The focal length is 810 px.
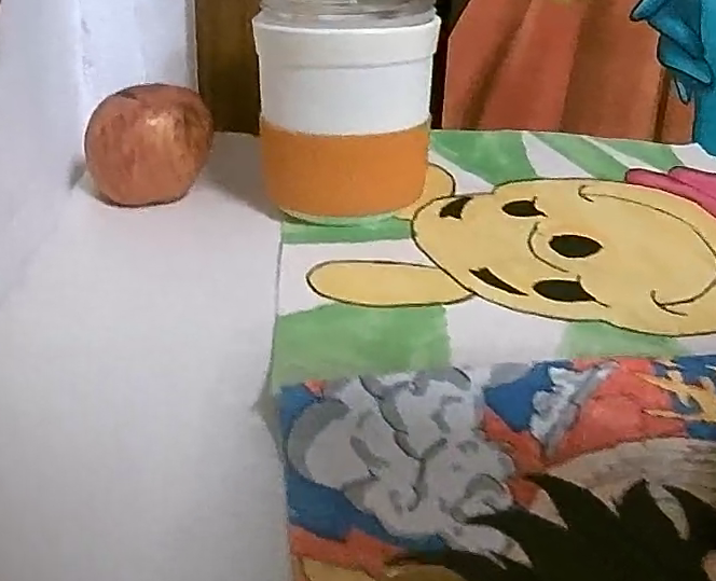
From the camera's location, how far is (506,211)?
1.259ft

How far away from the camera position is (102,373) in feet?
0.852

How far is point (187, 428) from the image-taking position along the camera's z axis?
23.4cm

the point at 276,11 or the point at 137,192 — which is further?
the point at 137,192

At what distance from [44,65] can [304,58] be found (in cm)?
14.0

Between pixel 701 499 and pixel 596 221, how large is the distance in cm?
19.3

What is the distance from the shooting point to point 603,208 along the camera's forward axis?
38.2 cm

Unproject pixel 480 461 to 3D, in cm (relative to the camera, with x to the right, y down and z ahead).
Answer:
(3.4, 4.8, 21.8)

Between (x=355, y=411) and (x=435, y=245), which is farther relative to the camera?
(x=435, y=245)

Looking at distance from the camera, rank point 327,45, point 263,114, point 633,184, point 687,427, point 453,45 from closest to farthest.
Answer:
point 687,427, point 327,45, point 263,114, point 633,184, point 453,45

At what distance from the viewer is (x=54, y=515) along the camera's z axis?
7.81 inches

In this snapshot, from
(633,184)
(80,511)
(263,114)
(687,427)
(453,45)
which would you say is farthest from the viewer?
(453,45)

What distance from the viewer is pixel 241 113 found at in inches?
17.73

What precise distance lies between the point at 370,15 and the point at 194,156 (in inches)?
4.46

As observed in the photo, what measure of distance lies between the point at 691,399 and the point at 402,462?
0.309 ft

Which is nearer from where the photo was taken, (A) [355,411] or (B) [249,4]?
(A) [355,411]

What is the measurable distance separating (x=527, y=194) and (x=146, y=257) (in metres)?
0.189

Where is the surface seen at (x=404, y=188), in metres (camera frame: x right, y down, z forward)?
(0.021, -0.048, 0.374)

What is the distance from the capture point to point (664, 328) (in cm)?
29.1

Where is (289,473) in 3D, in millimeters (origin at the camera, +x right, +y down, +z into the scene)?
(-19, 50, 214)

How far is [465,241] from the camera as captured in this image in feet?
1.171

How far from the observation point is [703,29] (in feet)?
2.134

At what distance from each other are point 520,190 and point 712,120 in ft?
1.297
